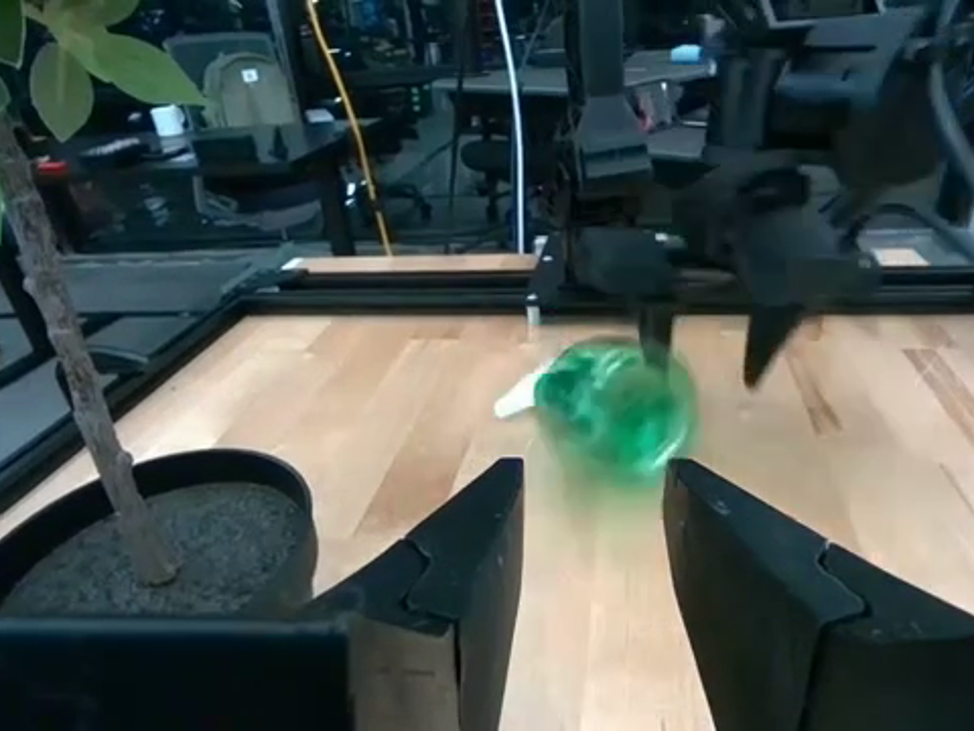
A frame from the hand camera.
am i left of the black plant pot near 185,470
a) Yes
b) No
b) No

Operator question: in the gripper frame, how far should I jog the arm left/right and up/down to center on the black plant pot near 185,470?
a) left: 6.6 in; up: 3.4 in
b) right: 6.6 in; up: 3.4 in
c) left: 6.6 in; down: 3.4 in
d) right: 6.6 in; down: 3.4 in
c) left: 6.6 in; down: 3.4 in

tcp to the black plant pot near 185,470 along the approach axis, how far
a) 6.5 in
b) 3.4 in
a) 6.5 in

